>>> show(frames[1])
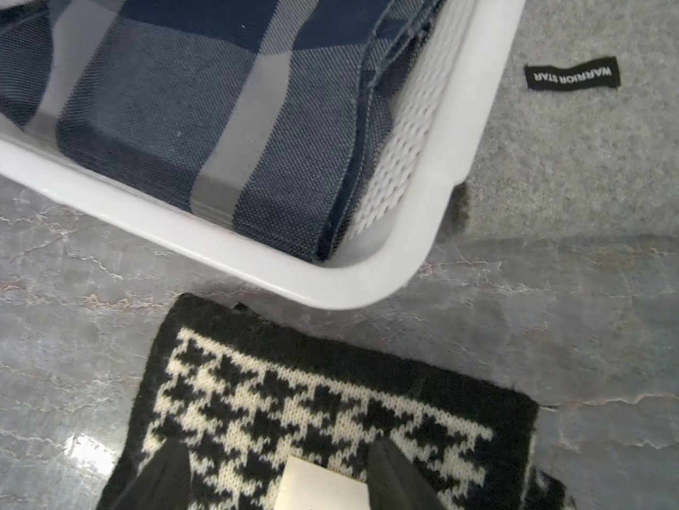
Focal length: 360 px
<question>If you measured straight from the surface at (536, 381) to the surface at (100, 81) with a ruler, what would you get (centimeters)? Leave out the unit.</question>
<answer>31.7</answer>
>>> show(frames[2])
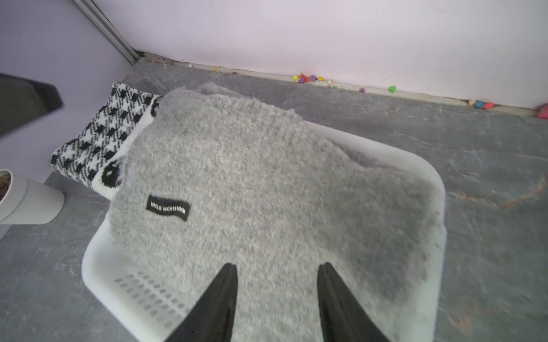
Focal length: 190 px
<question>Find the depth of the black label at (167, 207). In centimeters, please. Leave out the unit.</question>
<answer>20.9</answer>
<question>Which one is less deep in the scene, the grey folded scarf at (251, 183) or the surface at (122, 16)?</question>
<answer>grey folded scarf at (251, 183)</answer>
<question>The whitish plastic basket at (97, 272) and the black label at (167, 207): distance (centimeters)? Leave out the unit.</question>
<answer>10.7</answer>
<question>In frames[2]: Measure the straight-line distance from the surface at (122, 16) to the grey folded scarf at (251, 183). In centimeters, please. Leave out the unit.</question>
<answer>56.3</answer>
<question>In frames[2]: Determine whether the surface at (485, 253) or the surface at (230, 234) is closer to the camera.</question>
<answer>surface at (230, 234)</answer>
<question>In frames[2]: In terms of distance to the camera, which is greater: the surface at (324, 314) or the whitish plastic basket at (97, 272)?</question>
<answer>whitish plastic basket at (97, 272)</answer>
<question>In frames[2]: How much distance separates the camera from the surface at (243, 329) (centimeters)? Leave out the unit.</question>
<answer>17.2</answer>
